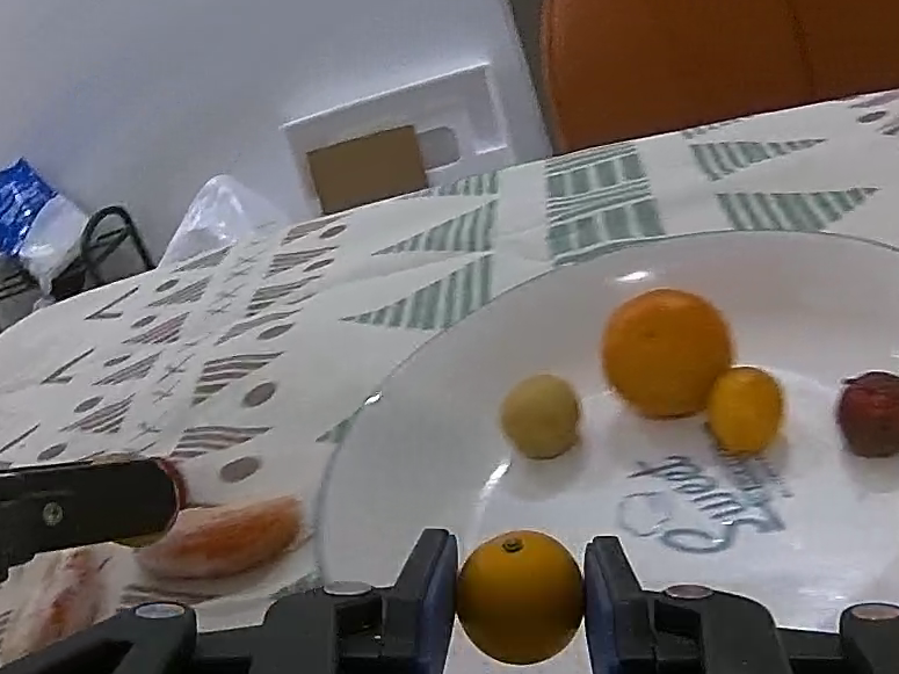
teleop here, will the small orange at x=742, y=403 fit between the pads at 50 millimetres open?

yes

Find the depth of the small fruit at x=516, y=586.

roughly 119 millimetres

Distance, the plate at x=813, y=529 to the small fruit at x=516, y=586?

roughly 134 millimetres

